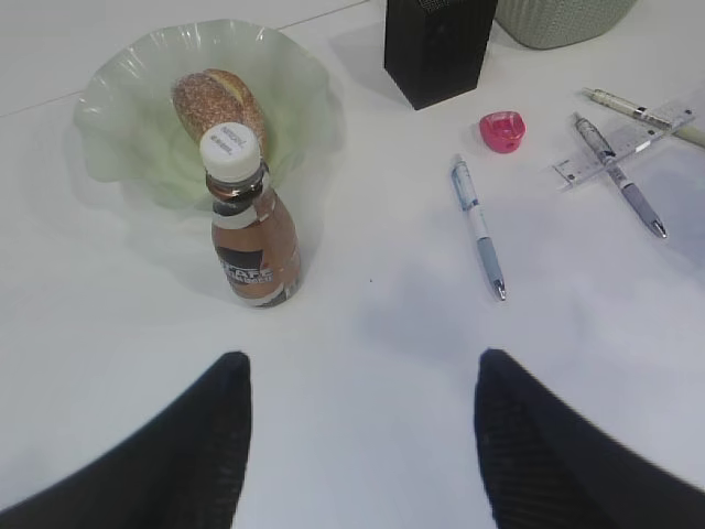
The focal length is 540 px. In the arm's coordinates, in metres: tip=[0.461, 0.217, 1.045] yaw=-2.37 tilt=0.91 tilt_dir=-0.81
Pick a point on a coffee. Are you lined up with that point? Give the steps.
Coffee: at (251, 225)
Spot straight below the gripper: (347, 511)
Gap right in the picture ≈ -0.064 m
Gap up in the picture ≈ 0.150 m
Picture right, in the arm's axes = (cos(yaw), sin(yaw)) = (cos(-2.37), sin(-2.37)) = (-0.717, -0.697)
Picture up, in the arm's axes = (-sin(yaw), cos(yaw)) = (0.697, -0.717)
Move = gap right × picture right + gap up × picture up = -0.064 × (-0.717, -0.697) + 0.150 × (0.697, -0.717) = (0.150, -0.063) m
New position = tip + move = (0.461, 0.217) + (0.150, -0.063) = (0.611, 0.154) m
Length of the move = √(0.150² + (-0.063)²) = 0.163 m
Lined up (within 0.02 m)? 0.163 ≥ 0.02, so no
